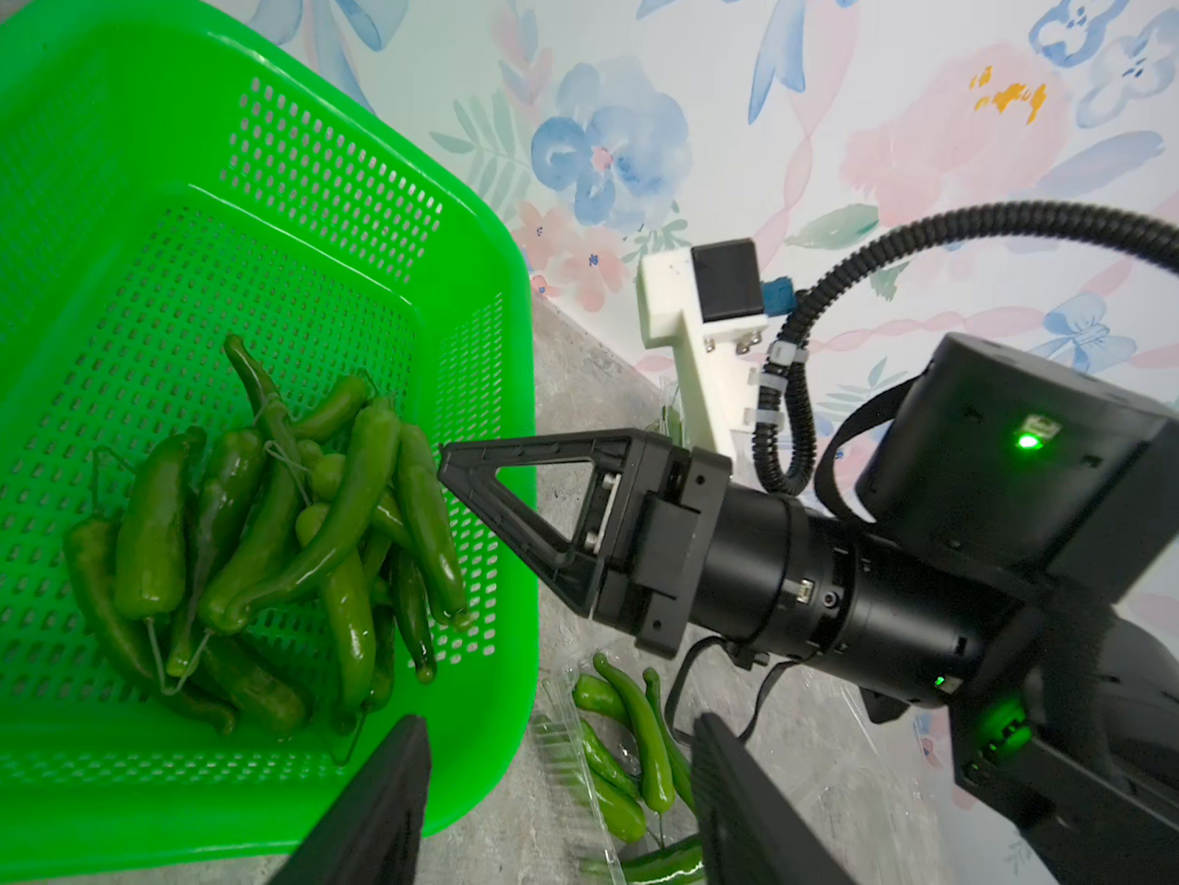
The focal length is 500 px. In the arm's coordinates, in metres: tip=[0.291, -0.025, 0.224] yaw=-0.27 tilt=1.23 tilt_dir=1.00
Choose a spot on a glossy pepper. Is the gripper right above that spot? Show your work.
Glossy pepper: pixel (88, 545)
Spot straight below the gripper: (324, 787)
Gap right in the image ≈ -0.100 m
Gap up in the image ≈ 0.074 m
Image right, in the arm's axes = (cos(yaw), sin(yaw)) = (cos(-0.27), sin(-0.27)) = (0.964, -0.267)
Image up, in the arm's axes = (-sin(yaw), cos(yaw)) = (0.267, 0.964)
Move = gap right × image right + gap up × image up = -0.100 × (0.964, -0.267) + 0.074 × (0.267, 0.964) = (-0.077, 0.098) m
Target = tip + move = (0.291, -0.025) + (-0.077, 0.098) = (0.214, 0.073) m
Distance to move = √((-0.077)² + 0.098²) = 0.125 m
Lined up (within 0.02 m)? 0.125 ≥ 0.02, so no
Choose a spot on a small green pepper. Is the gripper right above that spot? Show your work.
Small green pepper: pixel (595, 695)
Spot straight below the gripper: (324, 787)
Gap right in the image ≈ 0.187 m
Gap up in the image ≈ 0.064 m
Image right, in the arm's axes = (cos(yaw), sin(yaw)) = (cos(-0.27), sin(-0.27)) = (0.964, -0.267)
Image up, in the arm's axes = (-sin(yaw), cos(yaw)) = (0.267, 0.964)
Move = gap right × image right + gap up × image up = 0.187 × (0.964, -0.267) + 0.064 × (0.267, 0.964) = (0.197, 0.012) m
Target = tip + move = (0.291, -0.025) + (0.197, 0.012) = (0.488, -0.013) m
Distance to move = √(0.197² + 0.012²) = 0.197 m
Lined up (within 0.02 m)? 0.197 ≥ 0.02, so no
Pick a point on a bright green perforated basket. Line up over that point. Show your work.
Bright green perforated basket: pixel (133, 192)
Spot straight below the gripper: (324, 787)
Gap right in the image ≈ -0.170 m
Gap up in the image ≈ 0.268 m
Image right, in the arm's axes = (cos(yaw), sin(yaw)) = (cos(-0.27), sin(-0.27)) = (0.964, -0.267)
Image up, in the arm's axes = (-sin(yaw), cos(yaw)) = (0.267, 0.964)
Move = gap right × image right + gap up × image up = -0.170 × (0.964, -0.267) + 0.268 × (0.267, 0.964) = (-0.092, 0.304) m
Target = tip + move = (0.291, -0.025) + (-0.092, 0.304) = (0.199, 0.279) m
Distance to move = √((-0.092)² + 0.304²) = 0.318 m
Lined up before the move (within 0.02 m)? 0.318 ≥ 0.02, so no
